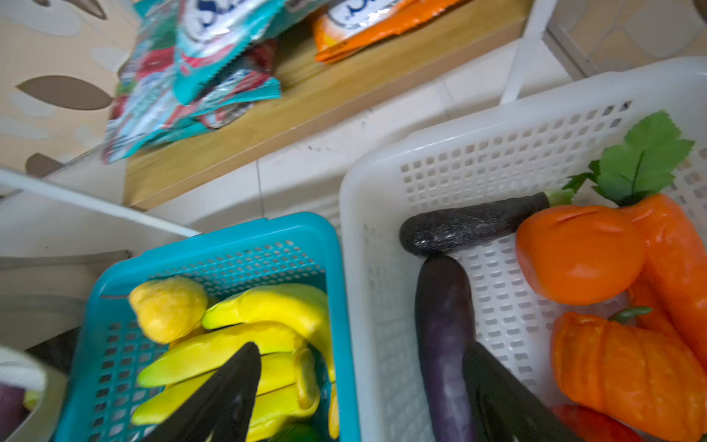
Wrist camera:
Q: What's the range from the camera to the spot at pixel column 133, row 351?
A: About 25.1 cm from the camera.
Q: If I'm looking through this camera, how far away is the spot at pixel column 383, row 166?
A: It's about 19.7 cm away.
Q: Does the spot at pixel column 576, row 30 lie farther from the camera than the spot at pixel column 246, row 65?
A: yes
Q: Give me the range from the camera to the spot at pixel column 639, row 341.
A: That's 15.2 cm.
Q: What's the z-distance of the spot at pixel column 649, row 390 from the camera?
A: Approximately 14.0 cm.
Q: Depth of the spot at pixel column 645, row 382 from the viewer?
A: About 14.2 cm from the camera.
